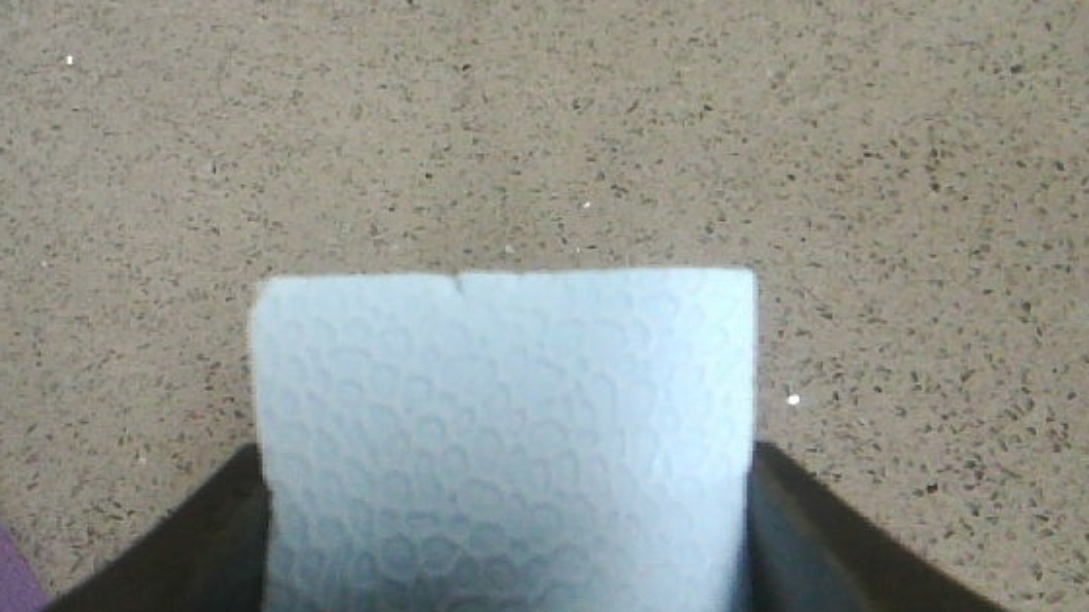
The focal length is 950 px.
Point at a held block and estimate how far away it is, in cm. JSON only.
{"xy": [500, 506], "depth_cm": 9.9}
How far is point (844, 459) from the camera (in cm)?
25.0
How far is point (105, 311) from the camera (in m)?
0.297
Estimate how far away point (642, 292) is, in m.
0.102
